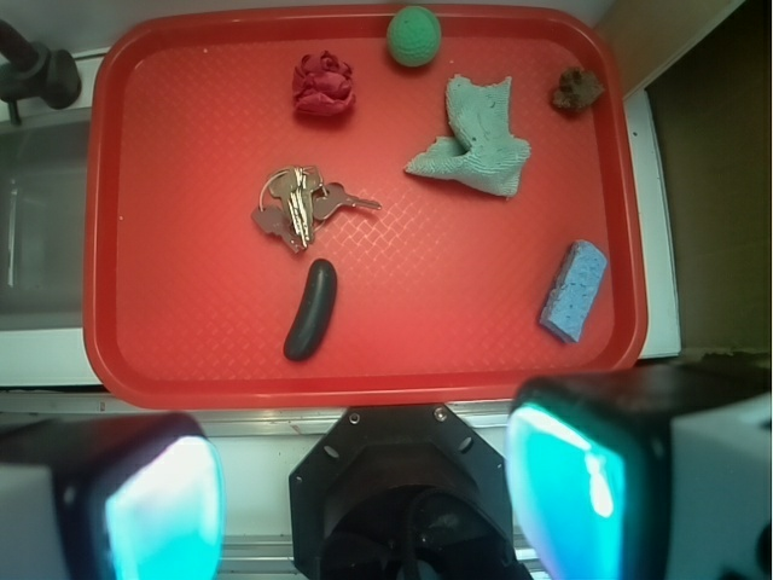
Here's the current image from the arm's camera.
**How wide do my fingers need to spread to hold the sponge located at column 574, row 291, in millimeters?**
30 mm

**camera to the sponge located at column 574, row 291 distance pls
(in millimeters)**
276 mm

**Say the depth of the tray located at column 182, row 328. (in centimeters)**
28.1 cm

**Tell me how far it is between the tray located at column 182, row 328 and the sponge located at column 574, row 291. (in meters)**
0.278 m

